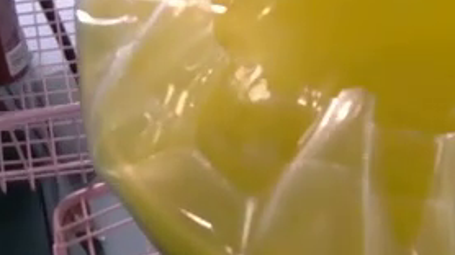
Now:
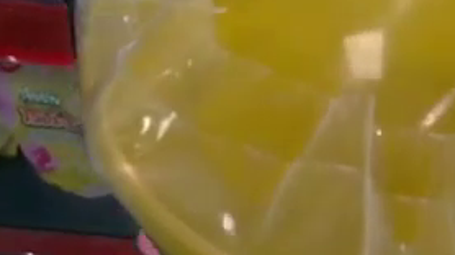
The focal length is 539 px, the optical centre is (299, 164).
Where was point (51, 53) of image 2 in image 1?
out of view
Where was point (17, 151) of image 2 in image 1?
out of view
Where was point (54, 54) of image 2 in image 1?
out of view
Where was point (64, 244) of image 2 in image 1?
out of view
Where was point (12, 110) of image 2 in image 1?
out of view
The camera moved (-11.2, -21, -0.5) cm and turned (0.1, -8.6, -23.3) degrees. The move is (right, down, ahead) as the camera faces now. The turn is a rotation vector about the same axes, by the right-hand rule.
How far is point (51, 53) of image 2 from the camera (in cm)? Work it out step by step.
Same point in image 1: out of view, so can't triangulate
Estimated depth ≈ 34.0 cm
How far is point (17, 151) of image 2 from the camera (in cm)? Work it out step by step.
Same point in image 1: out of view, so can't triangulate
Estimated depth ≈ 72.7 cm
